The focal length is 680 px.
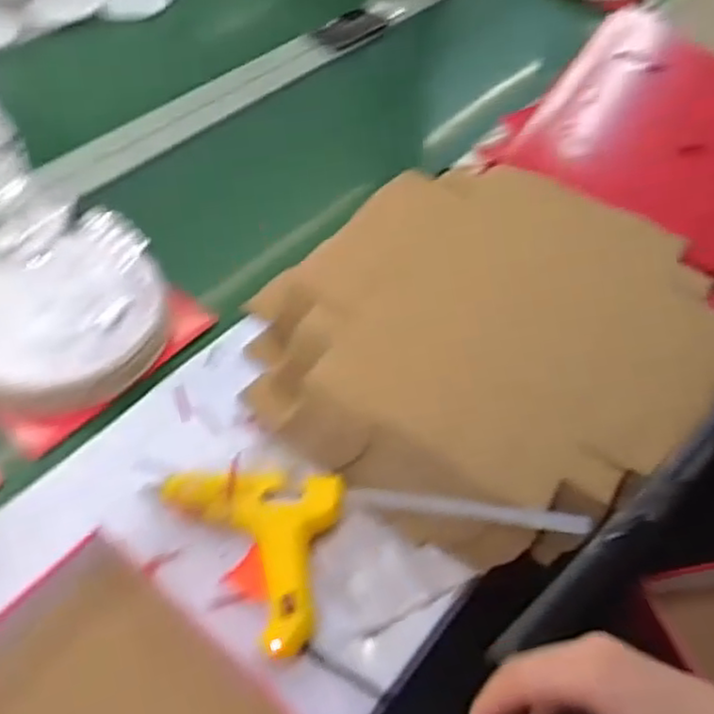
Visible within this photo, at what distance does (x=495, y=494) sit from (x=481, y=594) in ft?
0.39

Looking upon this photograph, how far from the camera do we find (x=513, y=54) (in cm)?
161.3

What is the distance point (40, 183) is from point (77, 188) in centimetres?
4.5

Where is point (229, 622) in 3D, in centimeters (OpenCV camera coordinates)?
(-10.2, 21.2, 54.3)

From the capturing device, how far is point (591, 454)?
57.8cm

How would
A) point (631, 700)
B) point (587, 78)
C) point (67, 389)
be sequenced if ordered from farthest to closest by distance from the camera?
1. point (587, 78)
2. point (67, 389)
3. point (631, 700)

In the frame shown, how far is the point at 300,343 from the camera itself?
625 millimetres

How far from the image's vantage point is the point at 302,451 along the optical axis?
587 millimetres

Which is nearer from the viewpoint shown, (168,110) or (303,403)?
(303,403)

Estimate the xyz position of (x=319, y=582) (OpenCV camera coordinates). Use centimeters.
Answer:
(-3.0, 18.4, 55.4)

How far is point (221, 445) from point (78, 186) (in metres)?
0.47

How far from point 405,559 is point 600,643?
0.23 m

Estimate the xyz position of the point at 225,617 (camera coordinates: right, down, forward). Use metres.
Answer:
(-0.105, 0.209, 0.543)

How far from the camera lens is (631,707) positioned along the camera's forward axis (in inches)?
12.95

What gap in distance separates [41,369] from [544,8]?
4.451 feet

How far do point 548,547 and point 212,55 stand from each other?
4.620ft

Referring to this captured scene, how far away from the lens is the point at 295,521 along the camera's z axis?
21.48 inches

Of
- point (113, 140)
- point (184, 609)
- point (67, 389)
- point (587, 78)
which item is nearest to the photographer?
point (184, 609)

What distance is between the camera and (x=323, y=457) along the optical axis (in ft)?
1.93

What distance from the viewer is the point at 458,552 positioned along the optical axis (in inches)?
22.34

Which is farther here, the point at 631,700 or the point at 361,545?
the point at 361,545

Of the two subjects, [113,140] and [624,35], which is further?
[113,140]

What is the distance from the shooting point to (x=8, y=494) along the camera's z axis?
1.856ft
